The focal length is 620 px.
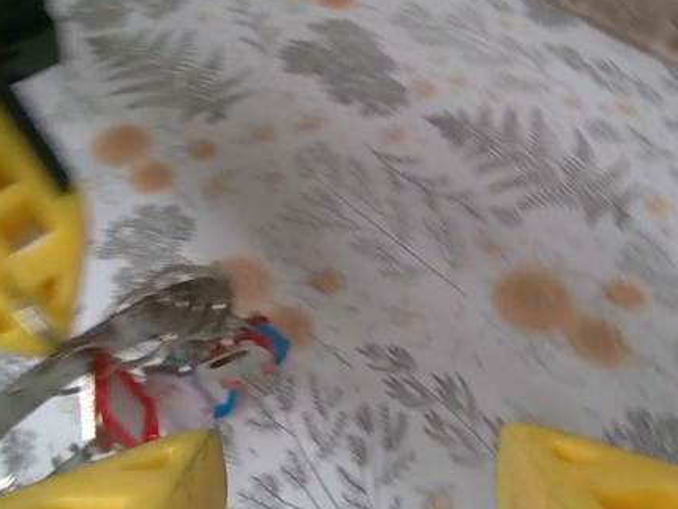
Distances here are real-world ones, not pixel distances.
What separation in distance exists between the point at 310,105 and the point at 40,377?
0.341 m

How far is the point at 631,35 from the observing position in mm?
532

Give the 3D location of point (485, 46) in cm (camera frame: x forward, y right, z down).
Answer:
(50.5, 12.3, -17.4)

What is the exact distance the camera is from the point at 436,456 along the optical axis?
0.306 metres

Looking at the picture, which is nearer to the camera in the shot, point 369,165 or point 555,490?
point 555,490

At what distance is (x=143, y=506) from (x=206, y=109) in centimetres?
41.4

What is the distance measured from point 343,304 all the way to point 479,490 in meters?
0.121

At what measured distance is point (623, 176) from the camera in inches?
16.50

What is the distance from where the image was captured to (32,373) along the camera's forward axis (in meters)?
0.151

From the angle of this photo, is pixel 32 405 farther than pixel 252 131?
No

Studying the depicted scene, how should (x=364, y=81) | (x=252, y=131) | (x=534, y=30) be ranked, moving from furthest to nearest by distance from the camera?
(x=534, y=30) > (x=364, y=81) > (x=252, y=131)

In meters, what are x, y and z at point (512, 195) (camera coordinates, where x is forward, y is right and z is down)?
(0.407, 0.116, -0.040)

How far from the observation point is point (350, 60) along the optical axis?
490 mm

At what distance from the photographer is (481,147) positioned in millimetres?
433

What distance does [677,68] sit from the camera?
50.0 centimetres

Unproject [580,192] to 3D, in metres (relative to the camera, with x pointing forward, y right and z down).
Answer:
(0.409, 0.163, -0.042)

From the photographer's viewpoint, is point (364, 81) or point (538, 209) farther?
point (364, 81)

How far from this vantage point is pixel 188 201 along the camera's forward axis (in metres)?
0.400

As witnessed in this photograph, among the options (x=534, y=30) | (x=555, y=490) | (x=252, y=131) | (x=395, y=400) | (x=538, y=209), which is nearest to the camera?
(x=555, y=490)

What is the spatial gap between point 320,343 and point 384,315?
4.1cm

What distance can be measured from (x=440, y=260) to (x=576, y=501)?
310 millimetres

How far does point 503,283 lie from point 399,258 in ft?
0.209

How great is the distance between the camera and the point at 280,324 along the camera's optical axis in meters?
0.347
